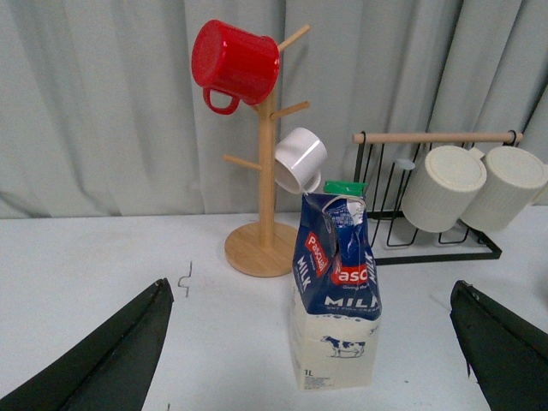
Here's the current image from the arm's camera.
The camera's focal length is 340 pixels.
Distance from the claw tips to the cup located at (235,62) is estimated at 29 centimeters.
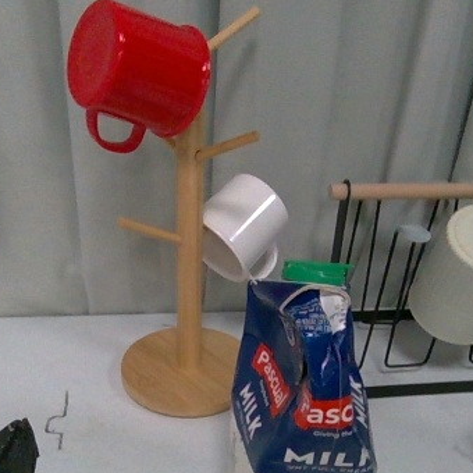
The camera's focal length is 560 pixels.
Distance from the claw tips to the cup located at (138,70) is estimated at 29 centimeters.
